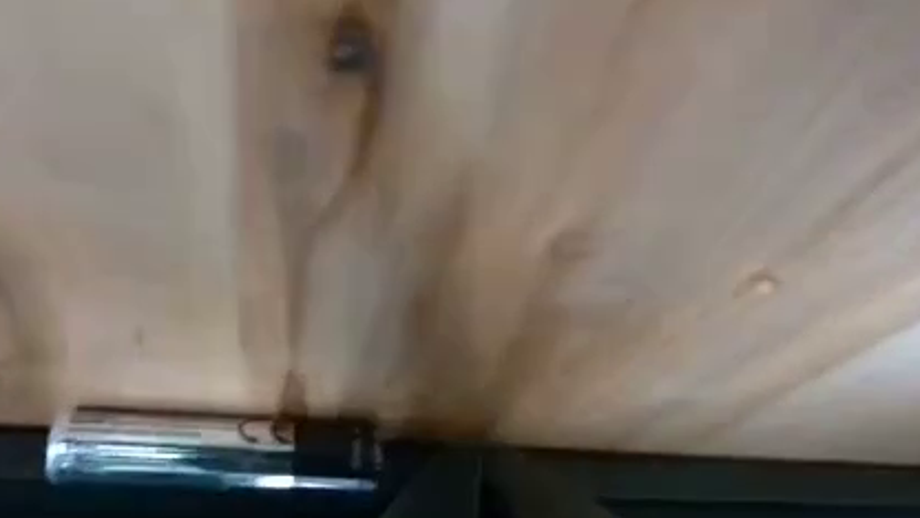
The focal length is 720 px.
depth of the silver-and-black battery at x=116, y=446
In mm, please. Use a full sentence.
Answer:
In camera coordinates, the silver-and-black battery at x=116, y=446 has a depth of 92 millimetres.
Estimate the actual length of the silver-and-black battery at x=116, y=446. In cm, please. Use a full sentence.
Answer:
In the real world, the longest dimension of the silver-and-black battery at x=116, y=446 is about 4.3 centimetres.
